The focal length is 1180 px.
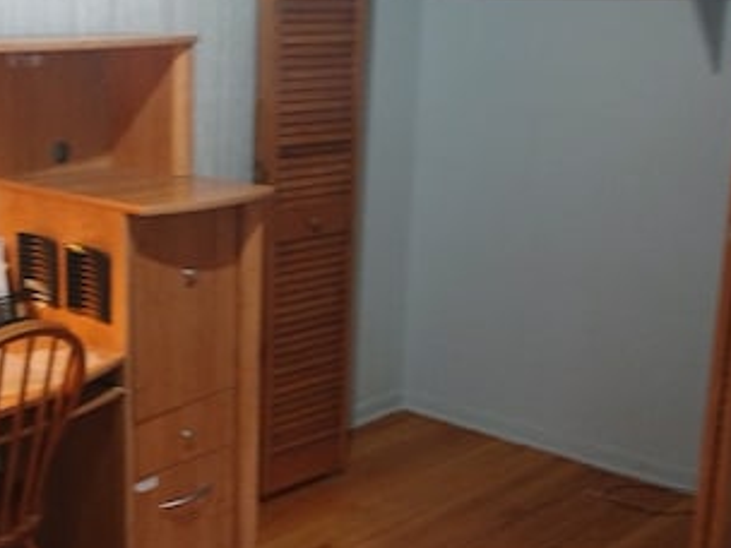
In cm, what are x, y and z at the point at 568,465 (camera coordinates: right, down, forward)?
(66, 63, 398)

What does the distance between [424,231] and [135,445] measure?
186cm

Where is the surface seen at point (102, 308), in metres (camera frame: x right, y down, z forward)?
(-0.60, 0.08, 2.63)

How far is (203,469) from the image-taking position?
2886 millimetres

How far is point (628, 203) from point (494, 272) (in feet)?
1.82

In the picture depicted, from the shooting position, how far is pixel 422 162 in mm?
4268

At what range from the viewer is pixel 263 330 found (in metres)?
3.43

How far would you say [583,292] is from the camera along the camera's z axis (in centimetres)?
397

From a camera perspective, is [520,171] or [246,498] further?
[520,171]

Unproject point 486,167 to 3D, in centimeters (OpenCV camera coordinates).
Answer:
(41, -36, 412)

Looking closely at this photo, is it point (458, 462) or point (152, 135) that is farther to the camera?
point (458, 462)

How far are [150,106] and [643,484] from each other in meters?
1.99

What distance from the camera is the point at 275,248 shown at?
3.43m

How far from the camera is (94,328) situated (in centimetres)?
265

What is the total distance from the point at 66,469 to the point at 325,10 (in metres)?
1.51

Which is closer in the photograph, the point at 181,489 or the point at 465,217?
the point at 181,489

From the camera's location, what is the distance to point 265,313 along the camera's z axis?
11.3ft

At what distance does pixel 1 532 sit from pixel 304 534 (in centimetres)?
123

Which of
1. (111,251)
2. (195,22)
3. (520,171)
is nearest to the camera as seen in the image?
(111,251)

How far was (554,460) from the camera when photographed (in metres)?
4.01

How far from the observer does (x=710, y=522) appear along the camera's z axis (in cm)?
274

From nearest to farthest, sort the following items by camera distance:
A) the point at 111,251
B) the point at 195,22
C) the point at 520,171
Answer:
the point at 111,251
the point at 195,22
the point at 520,171

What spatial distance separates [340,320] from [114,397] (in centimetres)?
122
